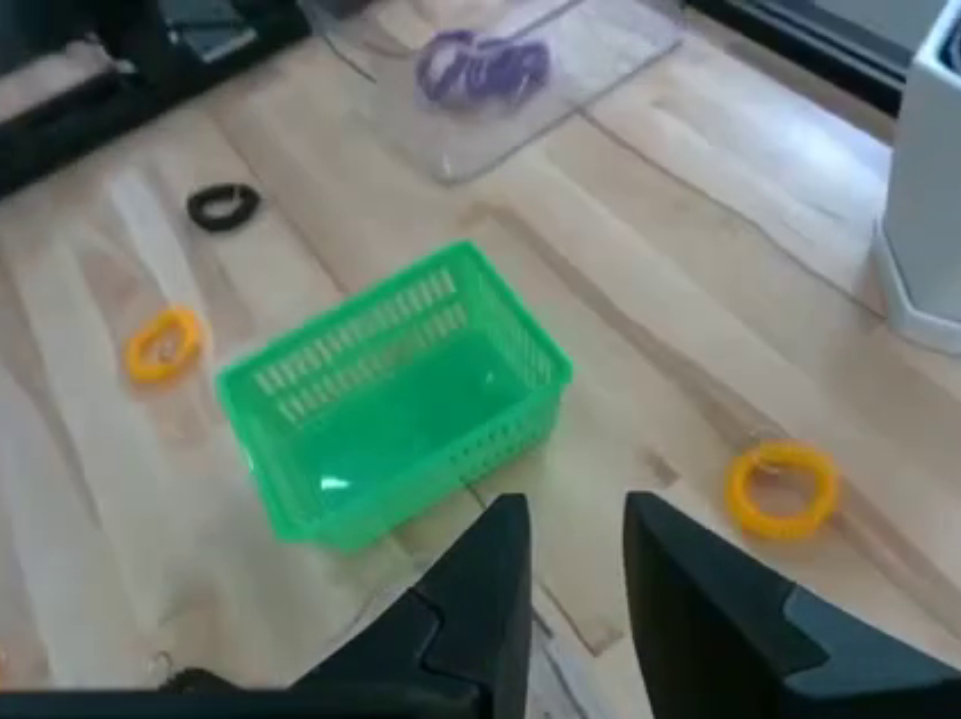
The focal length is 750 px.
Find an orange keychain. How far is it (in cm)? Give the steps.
Location: (154, 364)
Endpoints: (129, 375), (196, 321)
Apparent size = sqrt((196 - 129)^2 + (375 - 321)^2) = 86 px
Actual size ≈ 5.3 cm
Depth = focal length * actual size / apparent size = 750 * 5.3 / 86 = 46.2 cm
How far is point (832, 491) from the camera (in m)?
0.343
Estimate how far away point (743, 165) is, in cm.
47.5
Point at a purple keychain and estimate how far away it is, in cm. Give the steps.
Location: (494, 69)
Endpoints: (416, 69), (548, 69)
Apparent size = 548 - 416 = 132 px
Actual size ≈ 10.4 cm
Depth = focal length * actual size / apparent size = 750 * 10.4 / 132 = 59.1 cm
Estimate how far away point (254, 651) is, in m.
0.355
